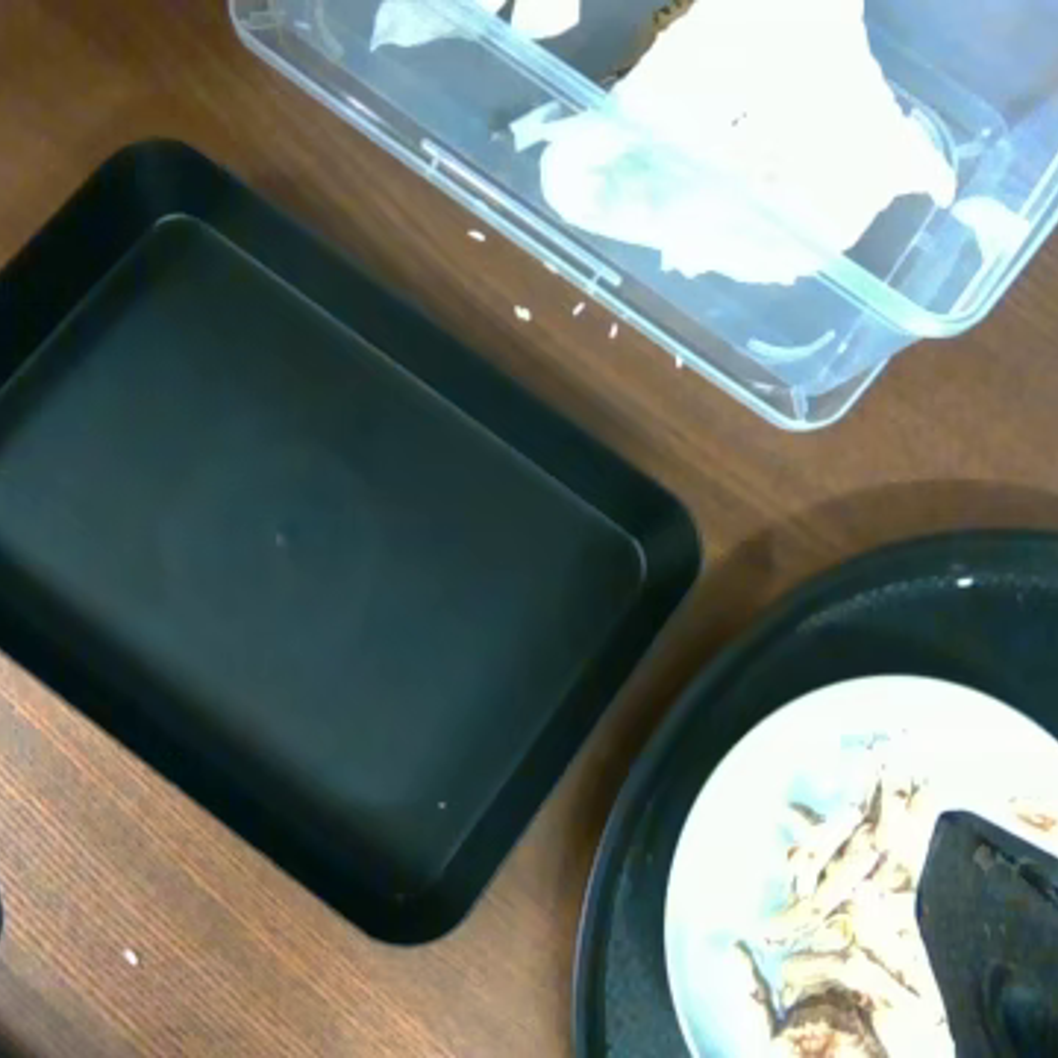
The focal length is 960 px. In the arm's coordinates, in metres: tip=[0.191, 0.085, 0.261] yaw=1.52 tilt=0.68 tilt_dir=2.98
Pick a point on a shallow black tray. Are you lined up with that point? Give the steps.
Shallow black tray: at (330, 571)
Where the gripper would land if it went straight down: (396, 778)
Offset right in the picture ≈ -0.028 m
Offset up in the picture ≈ 0.079 m
Picture right, in the arm's axes = (cos(yaw), sin(yaw)) = (cos(1.52), sin(1.52)) = (0.051, 0.999)
Picture up, in the arm's axes = (-sin(yaw), cos(yaw)) = (-0.999, 0.051)
Move = offset right × picture right + offset up × picture up = -0.028 × (0.051, 0.999) + 0.079 × (-0.999, 0.051) = (-0.080, -0.024) m
New position = tip + move = (0.191, 0.085) + (-0.080, -0.024) = (0.111, 0.061) m
Length of the move = √((-0.080)² + (-0.024)²) = 0.084 m
Lined up (within 0.02 m)? 0.084 ≥ 0.02, so no
